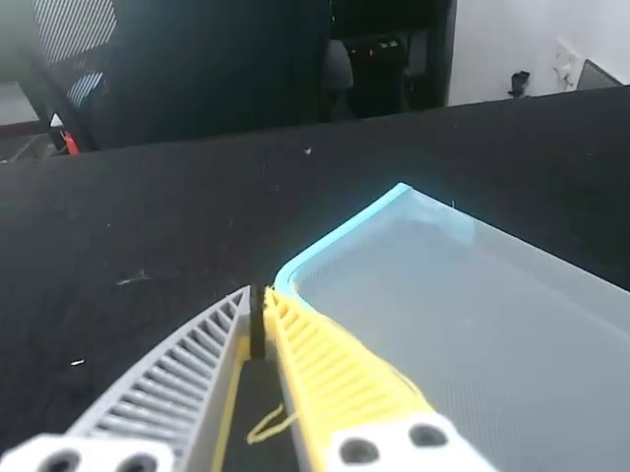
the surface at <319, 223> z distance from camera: 42 cm
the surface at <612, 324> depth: 27 cm
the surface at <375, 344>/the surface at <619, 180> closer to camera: The surface at <375, 344>
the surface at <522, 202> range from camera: 38 cm
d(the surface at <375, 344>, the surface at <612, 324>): 14 cm
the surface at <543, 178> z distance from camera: 40 cm
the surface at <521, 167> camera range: 43 cm
